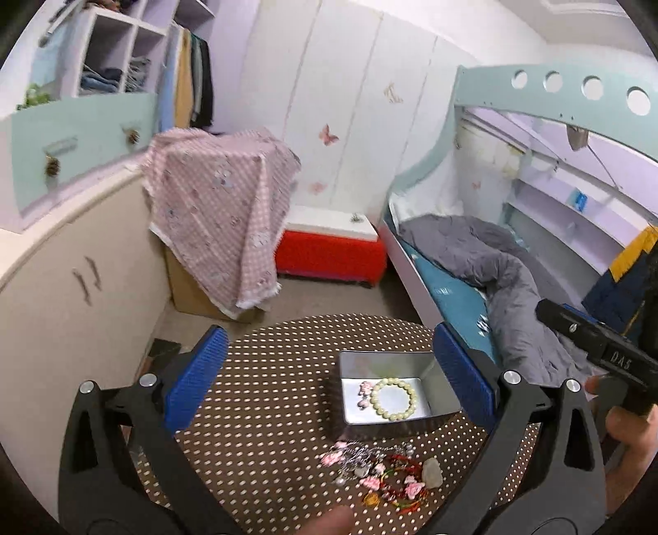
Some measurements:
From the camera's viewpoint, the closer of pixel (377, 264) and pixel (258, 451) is pixel (258, 451).
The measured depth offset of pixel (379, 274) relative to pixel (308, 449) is 55.2 in.
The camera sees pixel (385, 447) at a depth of 9.0 in.
